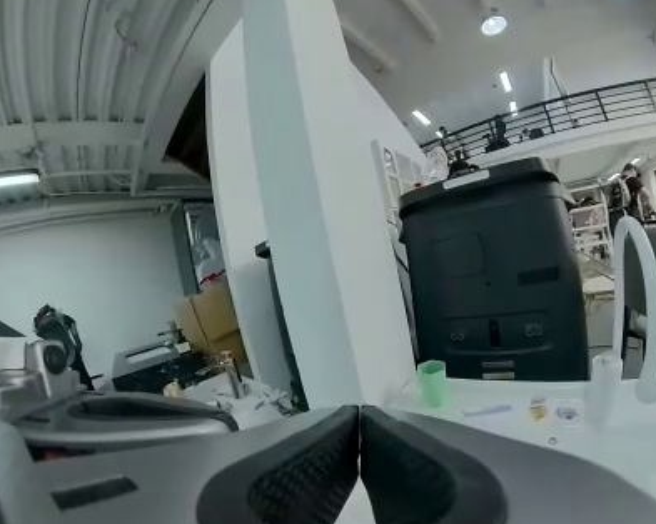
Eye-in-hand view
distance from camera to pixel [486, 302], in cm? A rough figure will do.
64 centimeters
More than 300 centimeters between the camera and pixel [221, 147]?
no
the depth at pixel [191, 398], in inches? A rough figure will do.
34 inches
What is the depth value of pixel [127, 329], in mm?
2734 millimeters
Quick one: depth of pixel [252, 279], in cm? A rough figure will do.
135 centimeters
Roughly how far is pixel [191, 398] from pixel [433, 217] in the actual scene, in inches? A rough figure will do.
43 inches
